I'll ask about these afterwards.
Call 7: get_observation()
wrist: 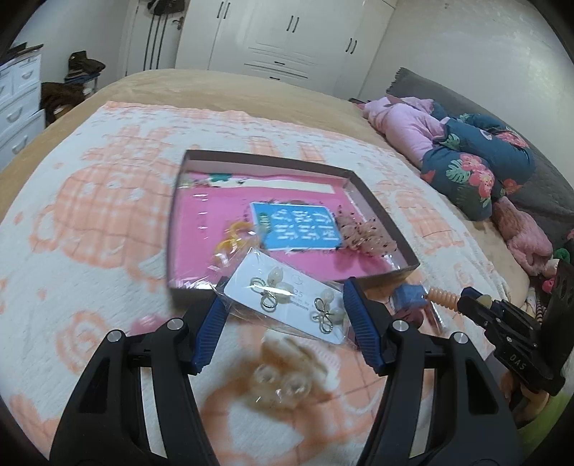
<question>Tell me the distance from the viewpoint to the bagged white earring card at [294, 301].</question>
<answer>107 millimetres.</answer>
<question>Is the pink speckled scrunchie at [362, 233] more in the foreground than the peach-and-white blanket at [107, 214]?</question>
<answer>No.</answer>
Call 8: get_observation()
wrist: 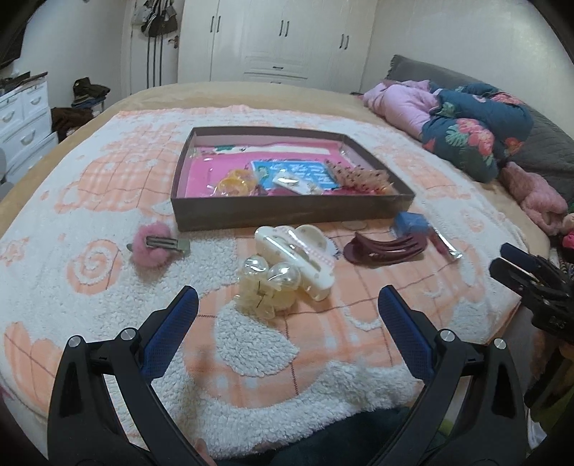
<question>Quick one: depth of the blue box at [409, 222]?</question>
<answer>244 millimetres.</answer>
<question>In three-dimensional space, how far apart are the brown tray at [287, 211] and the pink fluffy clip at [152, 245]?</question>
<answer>133 millimetres.</answer>
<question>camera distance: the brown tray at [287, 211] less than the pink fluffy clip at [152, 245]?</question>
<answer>No.</answer>
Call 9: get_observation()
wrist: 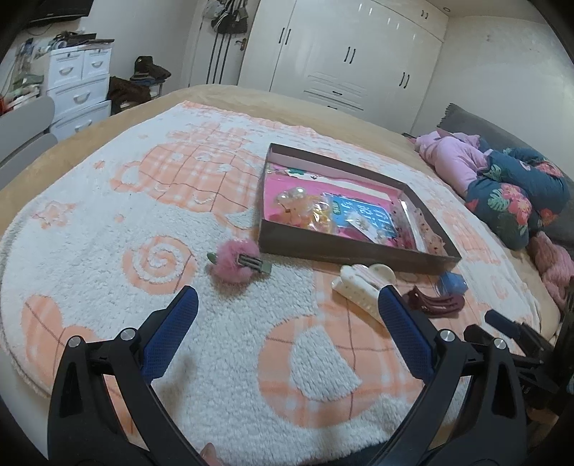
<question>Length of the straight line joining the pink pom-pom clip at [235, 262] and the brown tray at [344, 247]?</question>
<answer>116 millimetres.</answer>
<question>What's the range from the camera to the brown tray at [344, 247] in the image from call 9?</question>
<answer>224 millimetres.</answer>
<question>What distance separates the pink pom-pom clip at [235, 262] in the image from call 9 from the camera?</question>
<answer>167 millimetres.</answer>
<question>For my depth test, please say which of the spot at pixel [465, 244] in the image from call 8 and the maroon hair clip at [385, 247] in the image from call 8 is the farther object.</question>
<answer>The spot at pixel [465, 244] in the image from call 8.</answer>
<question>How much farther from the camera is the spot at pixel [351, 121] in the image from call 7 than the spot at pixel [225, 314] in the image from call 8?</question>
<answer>859 millimetres.</answer>
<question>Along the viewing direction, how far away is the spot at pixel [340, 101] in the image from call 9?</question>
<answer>2396 millimetres.</answer>
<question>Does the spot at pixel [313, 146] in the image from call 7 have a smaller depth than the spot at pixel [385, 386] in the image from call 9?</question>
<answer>No.</answer>
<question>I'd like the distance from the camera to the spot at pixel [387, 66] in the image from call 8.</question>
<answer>1967 millimetres.</answer>
